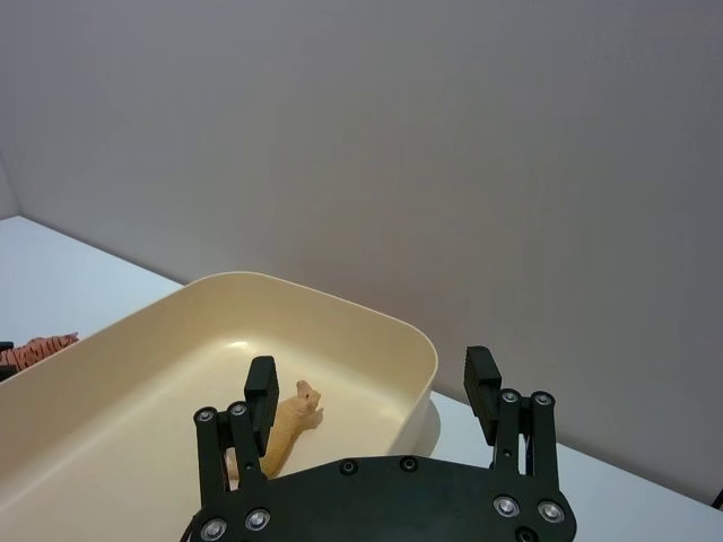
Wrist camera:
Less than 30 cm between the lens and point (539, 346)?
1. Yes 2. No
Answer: 2
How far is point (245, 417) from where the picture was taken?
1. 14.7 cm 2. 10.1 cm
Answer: 1
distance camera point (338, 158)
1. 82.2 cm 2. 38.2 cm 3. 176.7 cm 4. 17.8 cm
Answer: 2
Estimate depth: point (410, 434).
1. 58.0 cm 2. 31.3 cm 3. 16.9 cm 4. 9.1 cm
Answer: 2
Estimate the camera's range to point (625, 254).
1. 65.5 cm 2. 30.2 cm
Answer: 2
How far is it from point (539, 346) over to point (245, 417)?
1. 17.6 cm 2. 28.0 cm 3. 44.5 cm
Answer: 2
